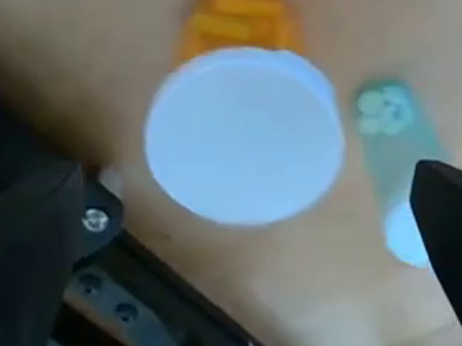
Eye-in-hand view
Grasp planning: width of the white cap at (244,121)? Spell it out.
five centimetres
How far back from the lens is the white cap at (244,121)? Spell it out.
twelve centimetres
